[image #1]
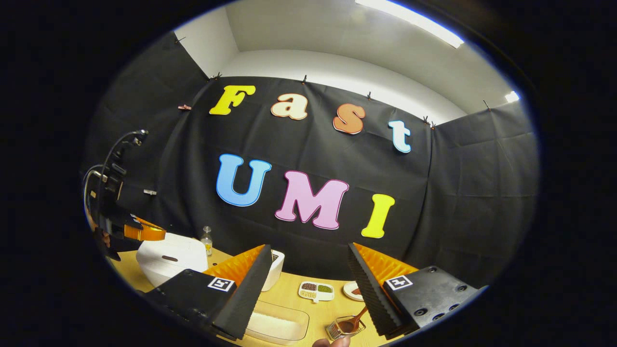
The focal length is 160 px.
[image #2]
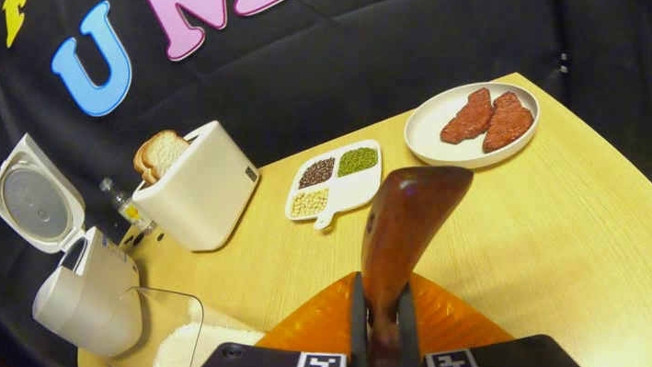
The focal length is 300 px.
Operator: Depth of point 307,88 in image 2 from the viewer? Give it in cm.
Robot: 61.5 cm.
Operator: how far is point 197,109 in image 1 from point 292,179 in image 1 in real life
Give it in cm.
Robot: 90.3 cm.
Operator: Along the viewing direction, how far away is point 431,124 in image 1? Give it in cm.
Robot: 99.7 cm.
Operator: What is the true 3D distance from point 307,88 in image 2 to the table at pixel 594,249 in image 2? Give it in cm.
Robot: 60.6 cm.
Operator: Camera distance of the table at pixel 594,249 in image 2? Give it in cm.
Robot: 16.4 cm.
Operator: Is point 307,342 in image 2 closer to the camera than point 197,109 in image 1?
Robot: Yes.
